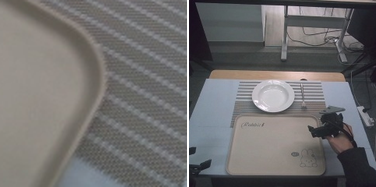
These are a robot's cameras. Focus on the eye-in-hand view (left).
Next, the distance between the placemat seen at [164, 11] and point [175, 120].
approx 70 millimeters

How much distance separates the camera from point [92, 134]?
That's 182 millimeters.

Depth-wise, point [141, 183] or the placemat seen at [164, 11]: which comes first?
Point [141, 183] is closer to the camera.

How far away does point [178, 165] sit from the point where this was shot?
Estimated at 190 millimeters.

